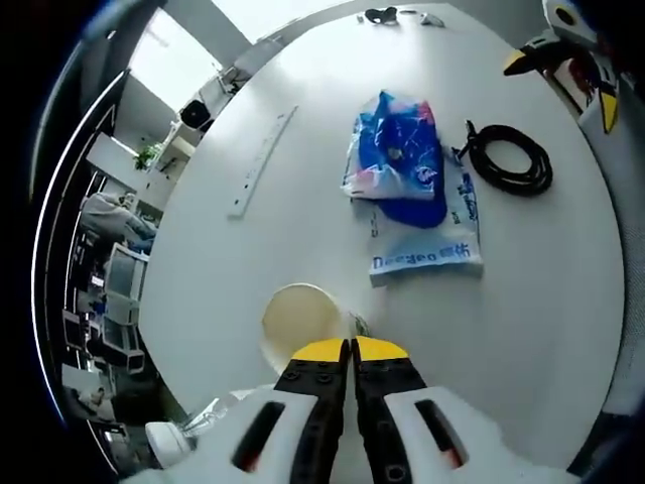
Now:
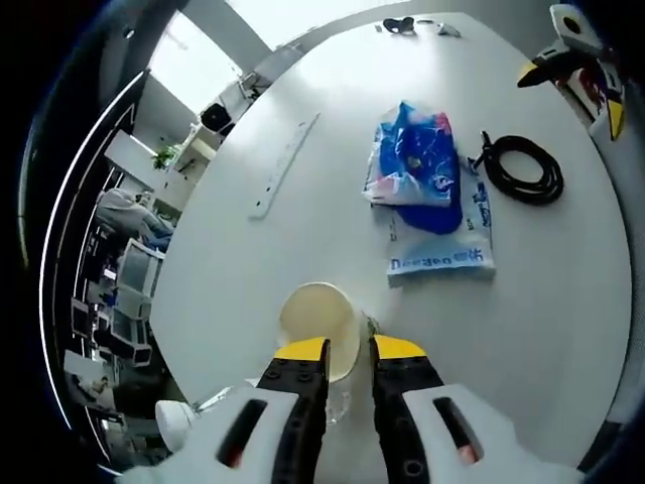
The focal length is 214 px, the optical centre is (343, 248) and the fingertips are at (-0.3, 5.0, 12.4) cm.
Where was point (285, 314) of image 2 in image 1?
[268, 317]
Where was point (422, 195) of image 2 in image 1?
[404, 187]
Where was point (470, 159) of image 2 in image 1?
[454, 149]
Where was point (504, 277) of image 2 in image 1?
[492, 273]
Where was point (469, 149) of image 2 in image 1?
[453, 139]
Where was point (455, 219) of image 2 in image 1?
[439, 212]
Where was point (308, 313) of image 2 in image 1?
[292, 315]
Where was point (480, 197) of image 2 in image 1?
[465, 188]
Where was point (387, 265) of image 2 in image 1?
[369, 264]
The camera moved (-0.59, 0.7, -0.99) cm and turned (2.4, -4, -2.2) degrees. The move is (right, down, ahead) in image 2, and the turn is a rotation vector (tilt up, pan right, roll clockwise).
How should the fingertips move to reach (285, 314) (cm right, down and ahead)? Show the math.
Same point in image 1: (268, 317)
Lens distortion: too large to triangulate
Depth by eye ≈ 15.9 cm
Right of the camera ≈ -4.6 cm
Down from the camera ≈ 5.2 cm
Offset = (right, down, depth) - fingertips = (-4.6, 5.2, 15.9) - (-0.3, 5.0, 12.4) = (-4.3, 0.2, 3.5) cm
Between the fingers? no
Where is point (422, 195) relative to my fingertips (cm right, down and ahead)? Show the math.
Same point in image 1: (404, 187)
Lens distortion: small
Corrected for the turn = (404, 187) rotated by (-2.4, 4, 2.2) degrees = (422, 198)
Disparity in y = 198 - 195 = 3 px, too small to triangulate
Depth by eye ≈ 20.1 cm
Right of the camera ≈ 8.1 cm
Down from the camera ≈ -5.4 cm
Offset = (right, down, depth) - fingertips = (8.1, -5.4, 20.1) - (-0.3, 5.0, 12.4) = (8.4, -10.4, 7.7) cm
Between the fingers? no
